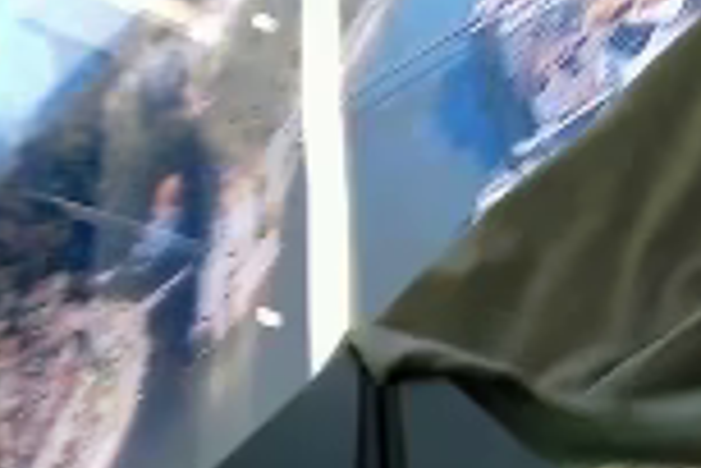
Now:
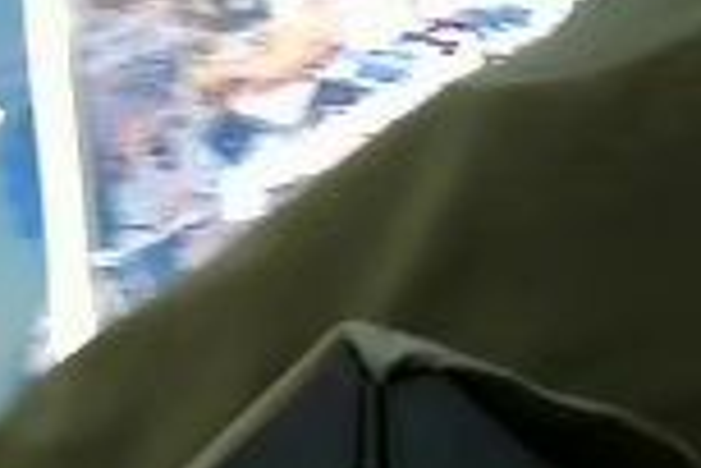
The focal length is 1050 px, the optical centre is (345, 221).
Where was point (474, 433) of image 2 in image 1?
on the gripper
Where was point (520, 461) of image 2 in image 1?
on the gripper
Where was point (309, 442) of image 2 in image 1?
on the gripper
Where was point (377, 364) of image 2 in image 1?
on the gripper
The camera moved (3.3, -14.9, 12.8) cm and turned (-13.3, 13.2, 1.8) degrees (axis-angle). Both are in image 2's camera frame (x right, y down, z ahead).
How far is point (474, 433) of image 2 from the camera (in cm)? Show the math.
Same point in image 1: it moves with the camera, so can't triangulate
Estimated depth ≈ 13.0 cm
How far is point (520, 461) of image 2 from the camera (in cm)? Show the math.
Same point in image 1: it moves with the camera, so can't triangulate
Estimated depth ≈ 12.2 cm
